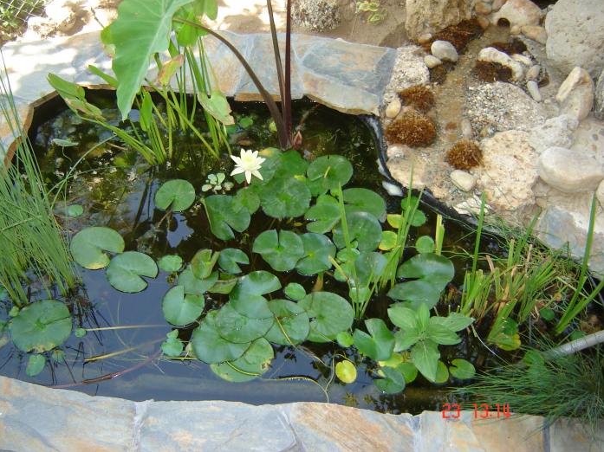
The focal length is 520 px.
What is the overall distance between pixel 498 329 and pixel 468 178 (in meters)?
0.77

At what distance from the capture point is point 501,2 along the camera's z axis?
2.99 meters

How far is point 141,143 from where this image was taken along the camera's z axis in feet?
8.03

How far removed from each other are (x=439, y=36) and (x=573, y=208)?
1222 millimetres

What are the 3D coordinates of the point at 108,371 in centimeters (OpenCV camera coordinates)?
(-73, 55, 197)

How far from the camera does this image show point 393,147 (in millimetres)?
2587

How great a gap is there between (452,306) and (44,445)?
5.07ft

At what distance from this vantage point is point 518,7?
9.52 feet

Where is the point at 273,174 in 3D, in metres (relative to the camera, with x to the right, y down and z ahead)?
(-0.13, -0.24, 2.44)

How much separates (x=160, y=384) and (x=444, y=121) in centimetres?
182

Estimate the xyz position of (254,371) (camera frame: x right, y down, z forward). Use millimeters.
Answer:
(-176, 539, 1920)

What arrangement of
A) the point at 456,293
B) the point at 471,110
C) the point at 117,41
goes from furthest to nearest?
the point at 471,110, the point at 456,293, the point at 117,41

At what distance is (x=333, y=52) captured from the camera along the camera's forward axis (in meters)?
2.93

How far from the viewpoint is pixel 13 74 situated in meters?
2.88

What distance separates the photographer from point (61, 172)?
8.63 ft

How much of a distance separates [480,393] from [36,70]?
2.79m

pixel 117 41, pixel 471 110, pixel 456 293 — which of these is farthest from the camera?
pixel 471 110

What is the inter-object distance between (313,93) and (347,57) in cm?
32

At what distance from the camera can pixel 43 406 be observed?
1659mm

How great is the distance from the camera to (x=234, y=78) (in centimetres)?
285

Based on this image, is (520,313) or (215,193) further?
(215,193)

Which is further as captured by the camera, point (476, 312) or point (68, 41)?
point (68, 41)
